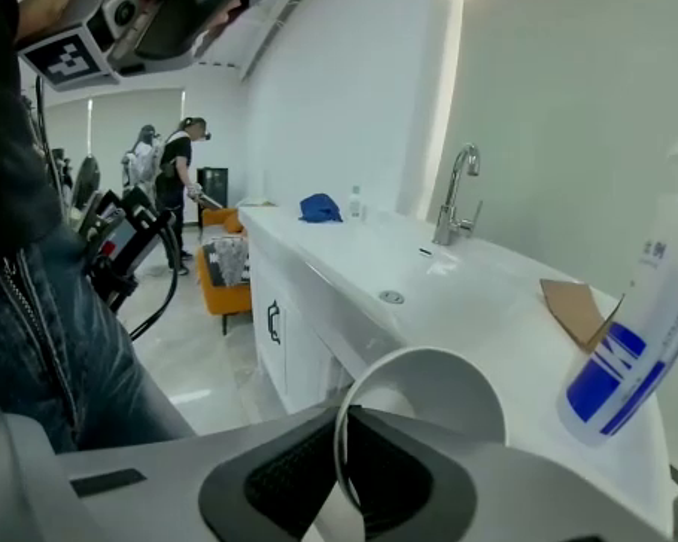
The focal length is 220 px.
In this picture, how far from the camera is point <409, 215>? (in inches) Leave out the unit.
Answer: 34.3
the depth at point <209, 160>? (in inches) Leave out the unit.
Answer: 134.1
Identify whichever of the white paper cup @ <444, 392> and point <198, 428> lies farther from the camera.
Answer: point <198, 428>
Determine whether point <263, 387> or point <257, 209> is closer to the camera.
Answer: point <257, 209>
Is the gap between the camera and point <341, 185> smaller than 70 inches?
Answer: yes
please estimate depth for point <225, 270>
(in inches) Leave out the unit.
Answer: 45.0
